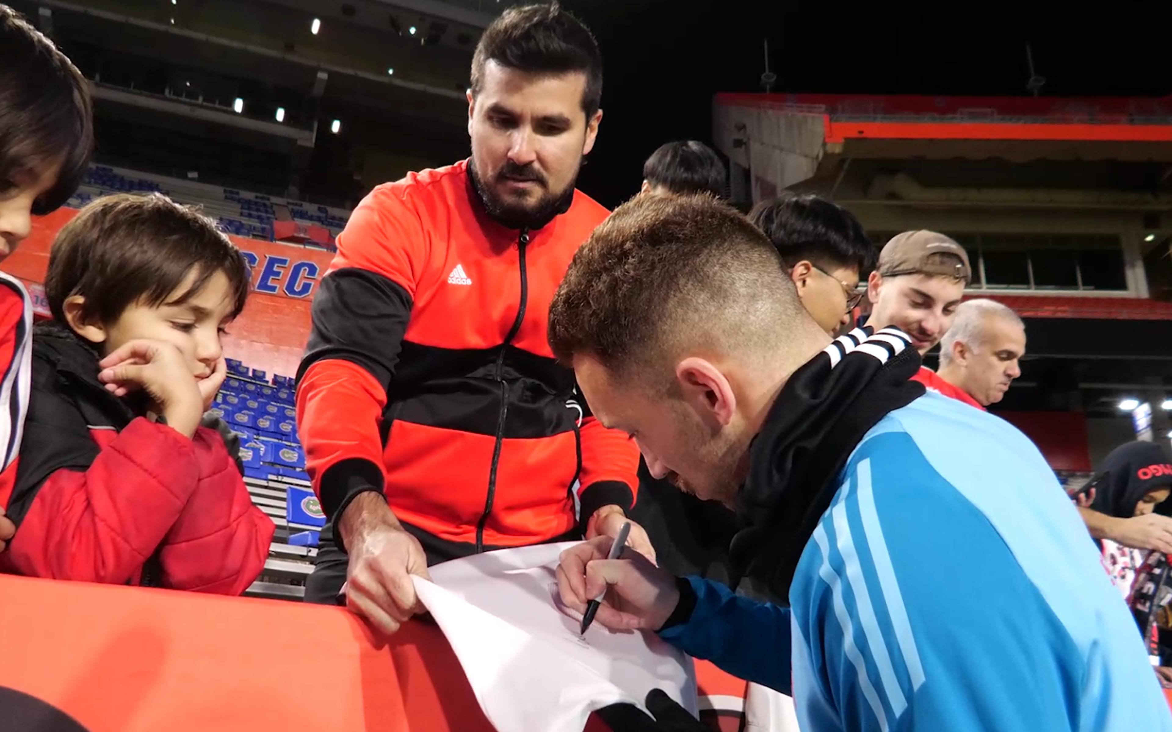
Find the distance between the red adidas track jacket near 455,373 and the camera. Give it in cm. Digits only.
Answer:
174.2
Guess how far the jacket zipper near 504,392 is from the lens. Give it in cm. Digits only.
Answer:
173.2
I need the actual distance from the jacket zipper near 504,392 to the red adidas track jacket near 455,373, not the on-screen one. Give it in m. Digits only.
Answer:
0.081
